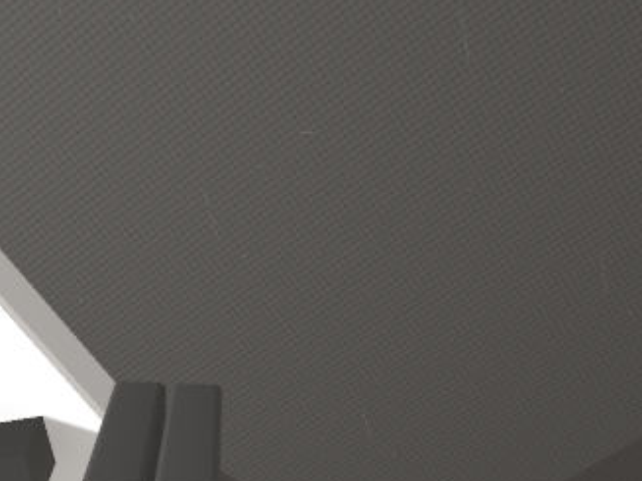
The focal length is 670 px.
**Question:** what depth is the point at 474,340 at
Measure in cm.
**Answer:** 97.0

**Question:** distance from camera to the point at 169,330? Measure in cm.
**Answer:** 89.5

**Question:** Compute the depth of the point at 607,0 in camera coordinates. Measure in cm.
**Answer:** 86.9

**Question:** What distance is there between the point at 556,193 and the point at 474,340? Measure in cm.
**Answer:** 22.5

